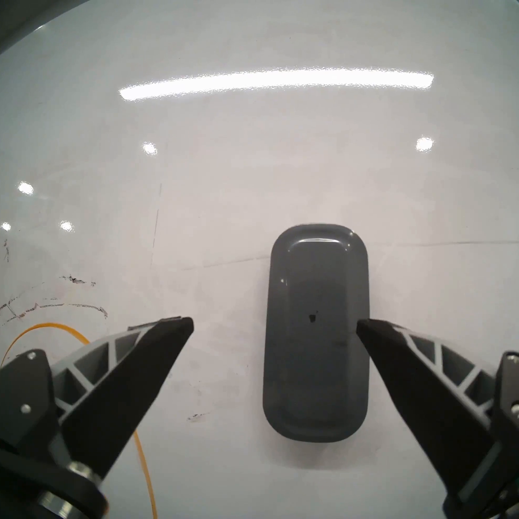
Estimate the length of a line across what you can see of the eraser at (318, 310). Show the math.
Physical size ≈ 12.7 cm
Opposite edges: (314, 442), (321, 224)
Apparent size = sqrt((321 - 314)^2 + (442 - 224)^2) = 218 px
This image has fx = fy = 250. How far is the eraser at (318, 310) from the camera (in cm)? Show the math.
Depth = focal length * physical size / apparent size = 250 * 12.7 / 218 = 14.6 cm
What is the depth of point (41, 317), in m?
0.192
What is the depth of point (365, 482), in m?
0.137
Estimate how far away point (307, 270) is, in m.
0.149
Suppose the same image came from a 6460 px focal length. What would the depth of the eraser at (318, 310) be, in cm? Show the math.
Depth = focal length * physical size / apparent size = 6460 * 12.7 / 218 = 376.3 cm
